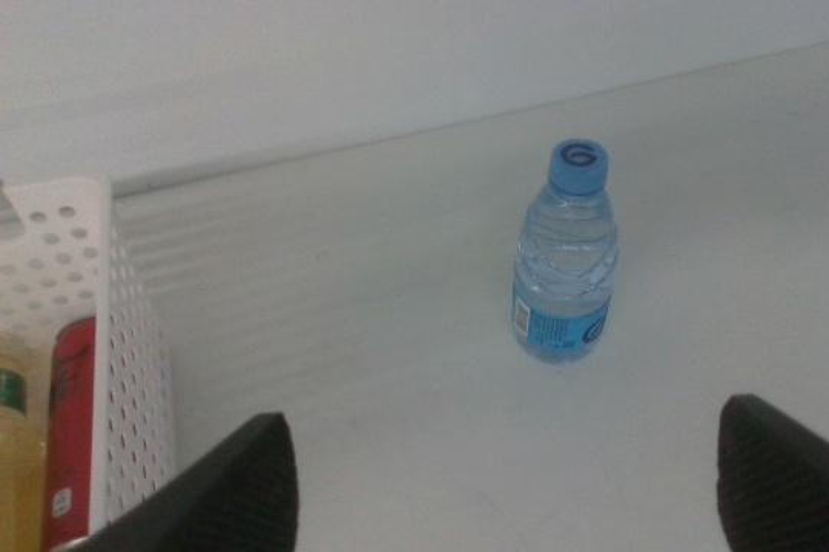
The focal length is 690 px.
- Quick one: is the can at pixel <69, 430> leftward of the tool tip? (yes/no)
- Yes.
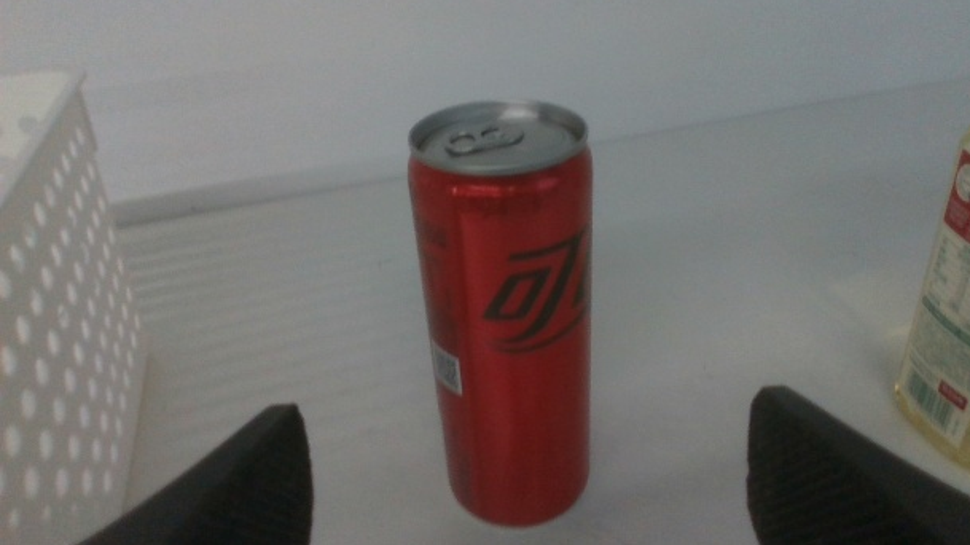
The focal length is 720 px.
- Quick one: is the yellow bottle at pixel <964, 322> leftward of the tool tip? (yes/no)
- No.
